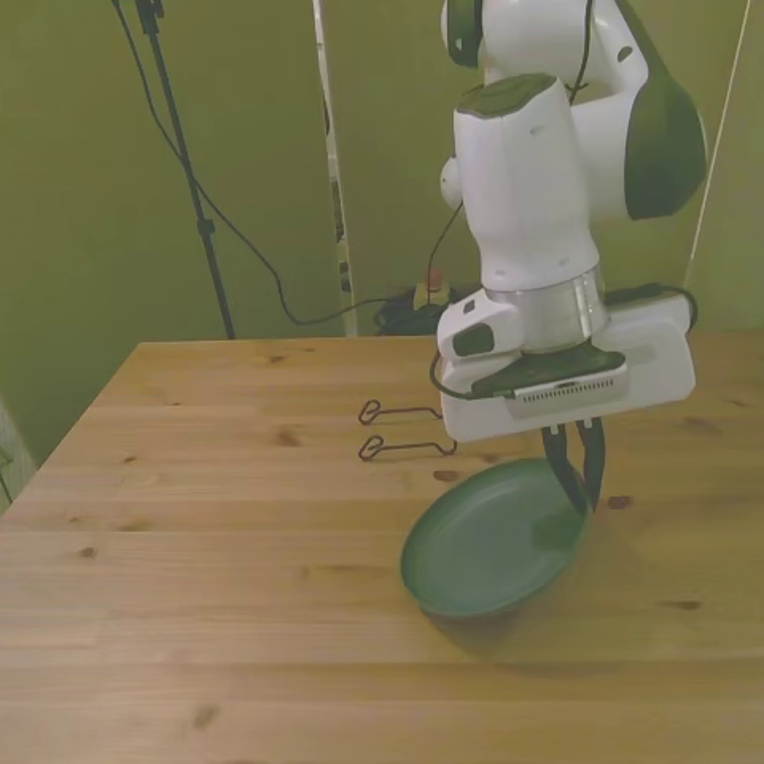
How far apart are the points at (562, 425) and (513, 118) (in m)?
0.239
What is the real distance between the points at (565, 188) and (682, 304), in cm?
13.4
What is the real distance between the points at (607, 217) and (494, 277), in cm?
11.8
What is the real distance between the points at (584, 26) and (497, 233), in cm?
27.3
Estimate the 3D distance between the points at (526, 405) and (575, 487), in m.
0.095
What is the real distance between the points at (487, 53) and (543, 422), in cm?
39.0
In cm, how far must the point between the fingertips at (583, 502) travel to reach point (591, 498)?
1.7
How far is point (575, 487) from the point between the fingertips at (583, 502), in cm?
2.8
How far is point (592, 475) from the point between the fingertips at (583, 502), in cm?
3.8
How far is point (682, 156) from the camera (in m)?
0.436
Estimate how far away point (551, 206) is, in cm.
39.7
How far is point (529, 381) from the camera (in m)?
0.481
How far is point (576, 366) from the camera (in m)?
0.472
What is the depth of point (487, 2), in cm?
60.0
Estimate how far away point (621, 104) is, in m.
0.449
